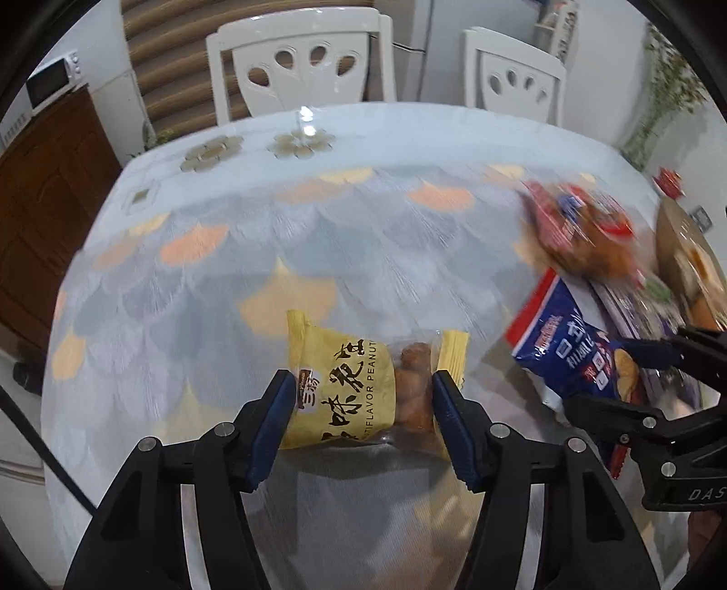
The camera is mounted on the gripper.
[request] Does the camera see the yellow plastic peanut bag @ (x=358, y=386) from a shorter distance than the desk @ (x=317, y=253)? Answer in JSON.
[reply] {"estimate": true}
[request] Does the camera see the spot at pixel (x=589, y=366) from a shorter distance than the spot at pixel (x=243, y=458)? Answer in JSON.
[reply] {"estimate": false}
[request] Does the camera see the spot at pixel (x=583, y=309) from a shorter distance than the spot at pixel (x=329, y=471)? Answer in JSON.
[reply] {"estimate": false}
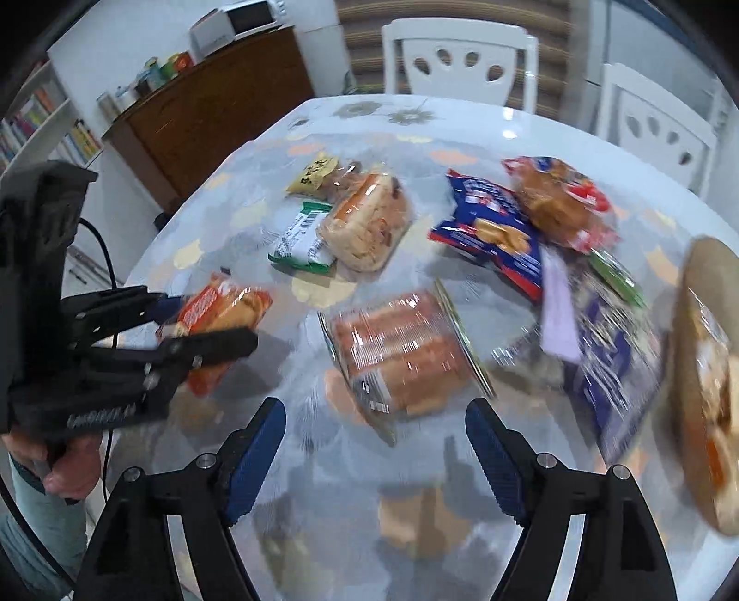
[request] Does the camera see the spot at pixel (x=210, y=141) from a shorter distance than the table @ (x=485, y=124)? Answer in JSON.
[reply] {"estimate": false}
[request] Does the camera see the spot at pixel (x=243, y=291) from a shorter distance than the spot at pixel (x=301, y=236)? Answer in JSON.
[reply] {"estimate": true}
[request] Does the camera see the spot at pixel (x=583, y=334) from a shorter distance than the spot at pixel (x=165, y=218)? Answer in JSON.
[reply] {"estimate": true}
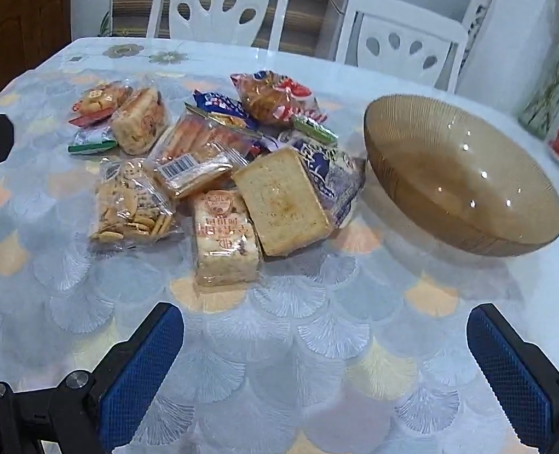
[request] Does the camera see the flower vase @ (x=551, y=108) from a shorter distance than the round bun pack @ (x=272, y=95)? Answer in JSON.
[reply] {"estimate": false}
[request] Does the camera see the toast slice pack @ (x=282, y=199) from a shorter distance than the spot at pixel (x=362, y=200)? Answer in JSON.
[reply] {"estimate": true}
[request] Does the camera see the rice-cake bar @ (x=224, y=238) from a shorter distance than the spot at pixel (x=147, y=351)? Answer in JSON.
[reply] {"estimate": false}
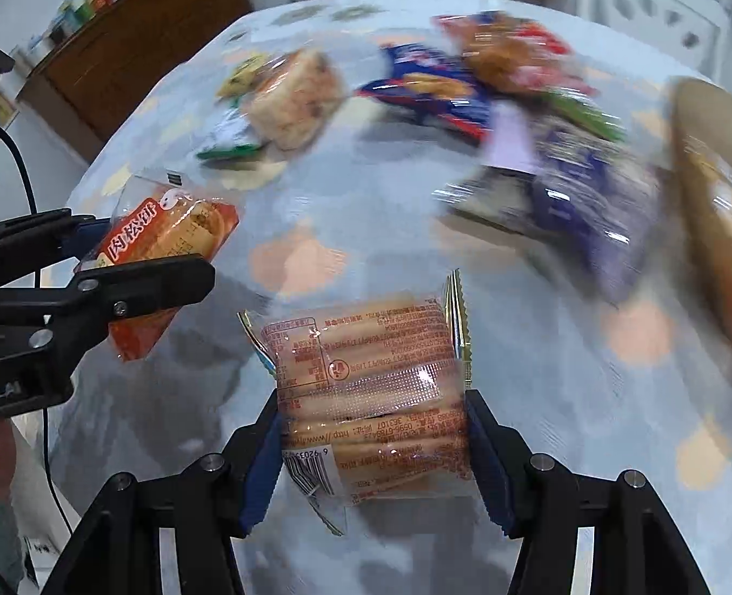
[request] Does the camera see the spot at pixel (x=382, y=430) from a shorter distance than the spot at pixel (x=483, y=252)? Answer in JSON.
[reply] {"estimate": true}
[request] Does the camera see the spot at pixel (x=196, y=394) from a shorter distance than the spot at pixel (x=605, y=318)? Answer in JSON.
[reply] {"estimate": false}
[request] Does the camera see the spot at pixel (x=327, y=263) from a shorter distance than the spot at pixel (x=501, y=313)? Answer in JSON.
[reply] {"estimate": false}
